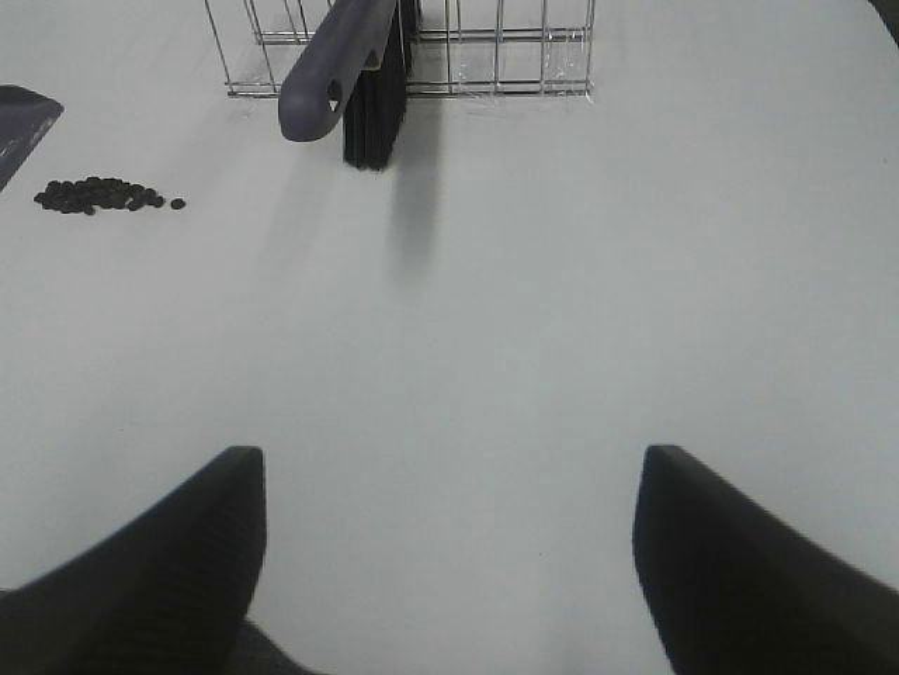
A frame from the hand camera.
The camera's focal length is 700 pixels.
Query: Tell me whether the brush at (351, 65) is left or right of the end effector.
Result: left
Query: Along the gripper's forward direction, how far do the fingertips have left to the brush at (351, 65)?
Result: 0.306 m
